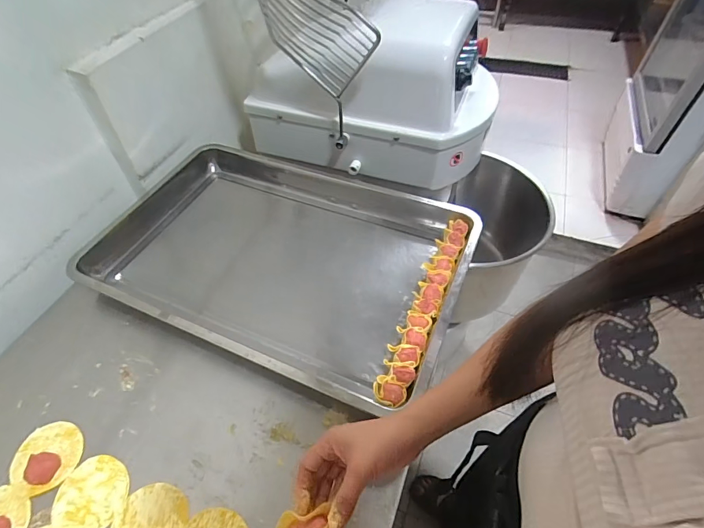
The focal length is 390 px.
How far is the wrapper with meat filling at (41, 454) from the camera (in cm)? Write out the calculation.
Edge pixels: (76, 425), (18, 489)
True size ≈ 10.7 cm
Apparent size = sqrt((76 - 18)^2 + (489 - 425)^2) = 86 px
Depth = focal length * true size / apparent size = 390 * 10.7 / 86 = 48.5 cm
